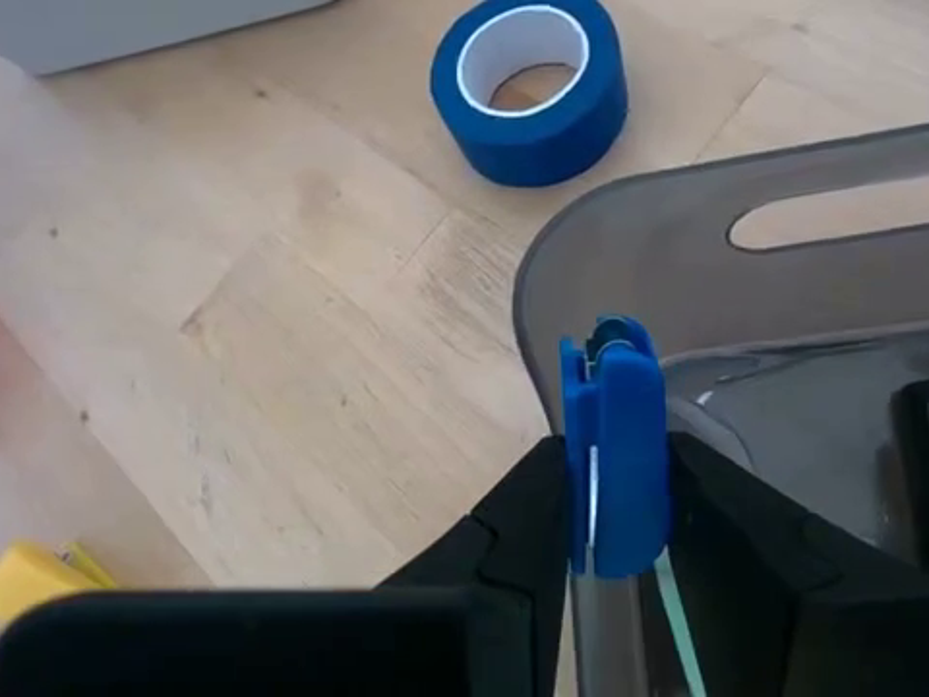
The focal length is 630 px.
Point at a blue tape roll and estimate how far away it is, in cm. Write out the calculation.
Location: (531, 146)
Edge pixels: (432, 92), (626, 92)
Size in pixels = 626 - 432 = 194 px
Actual size ≈ 6.0 cm
Distance from the camera = focal length × actual size / size in pixels = 630 × 6.0 / 194 = 19.5 cm
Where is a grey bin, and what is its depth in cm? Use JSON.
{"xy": [796, 328], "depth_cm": 16.1}
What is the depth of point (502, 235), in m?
0.203
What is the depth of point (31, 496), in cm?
21.4
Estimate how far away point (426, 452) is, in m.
0.187
